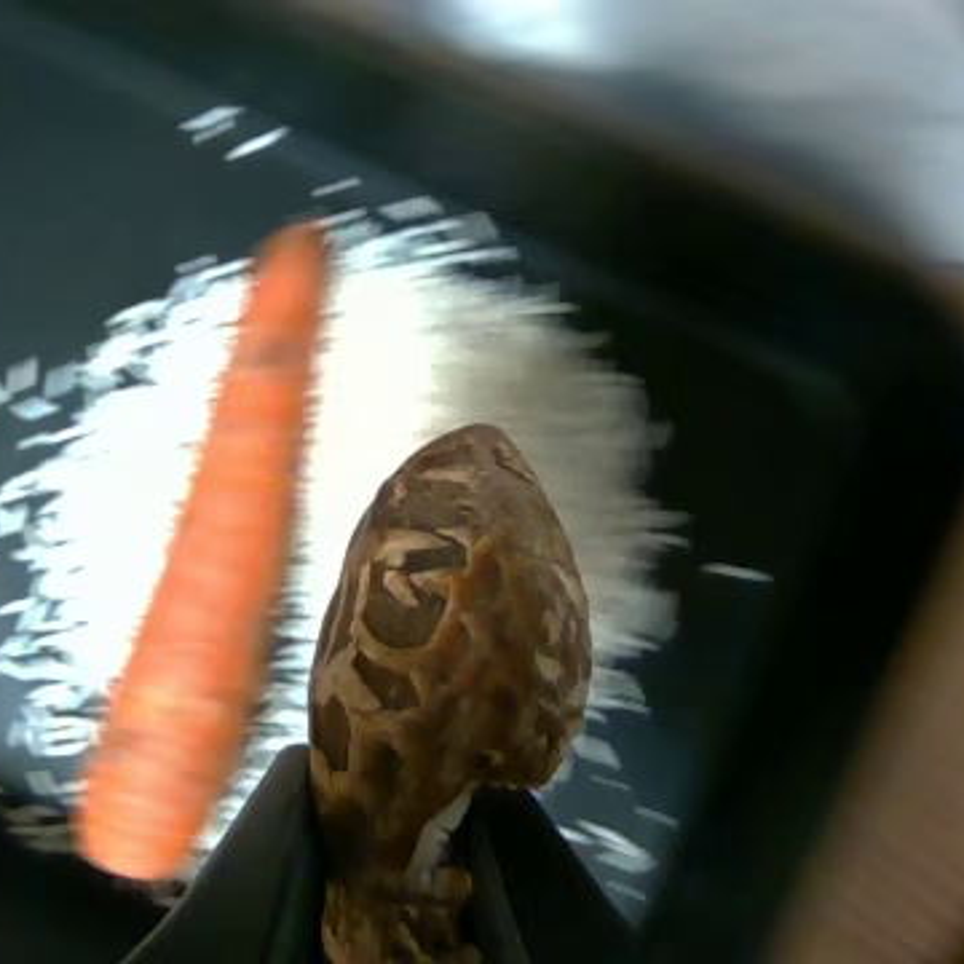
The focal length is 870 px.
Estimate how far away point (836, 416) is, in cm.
18.5
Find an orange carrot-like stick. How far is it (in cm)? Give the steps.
Position in the image: (164, 761)
Opposite edges: (126, 874), (326, 275)
Size in the image = sqrt((326 - 126)**2 + (874 - 275)**2) = 632 px
Real size ~ 12.5 cm
Depth = focal length * real size / size in the image = 870 * 12.5 / 632 = 17.2 cm
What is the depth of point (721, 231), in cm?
18.6
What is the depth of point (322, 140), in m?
0.19
